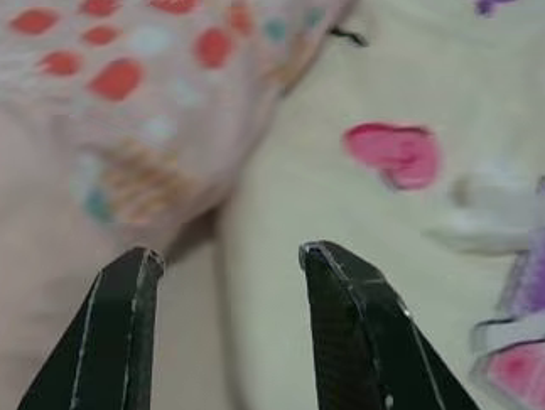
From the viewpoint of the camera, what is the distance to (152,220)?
42.0 centimetres

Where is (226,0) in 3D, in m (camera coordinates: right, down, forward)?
(-0.032, -0.142, 0.479)

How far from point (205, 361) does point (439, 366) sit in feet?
1.24

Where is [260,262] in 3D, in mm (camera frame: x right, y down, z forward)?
(-9, 37, 443)

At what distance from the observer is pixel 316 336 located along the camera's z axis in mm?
107

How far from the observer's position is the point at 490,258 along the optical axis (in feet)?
1.49

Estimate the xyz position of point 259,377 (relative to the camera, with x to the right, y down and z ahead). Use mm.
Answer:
(-9, 97, 394)

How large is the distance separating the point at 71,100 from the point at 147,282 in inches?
12.67

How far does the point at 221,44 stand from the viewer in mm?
458

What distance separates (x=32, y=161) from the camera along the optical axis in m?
0.37

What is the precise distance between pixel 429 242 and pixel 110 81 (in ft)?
0.75

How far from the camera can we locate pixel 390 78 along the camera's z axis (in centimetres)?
59.1

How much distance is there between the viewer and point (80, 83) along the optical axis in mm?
403

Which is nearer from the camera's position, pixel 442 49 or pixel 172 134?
pixel 172 134

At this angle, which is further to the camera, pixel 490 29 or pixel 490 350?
pixel 490 29

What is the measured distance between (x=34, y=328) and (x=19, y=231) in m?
0.05

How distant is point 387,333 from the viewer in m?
0.09

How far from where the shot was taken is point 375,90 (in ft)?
1.89

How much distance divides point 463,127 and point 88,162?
0.982 feet

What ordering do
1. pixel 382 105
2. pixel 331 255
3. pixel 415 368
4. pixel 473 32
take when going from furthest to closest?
pixel 473 32 > pixel 382 105 > pixel 331 255 > pixel 415 368

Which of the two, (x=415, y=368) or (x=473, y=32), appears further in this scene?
(x=473, y=32)

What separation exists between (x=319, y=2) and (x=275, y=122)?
4.21 inches

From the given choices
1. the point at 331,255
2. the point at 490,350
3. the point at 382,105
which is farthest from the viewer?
the point at 382,105
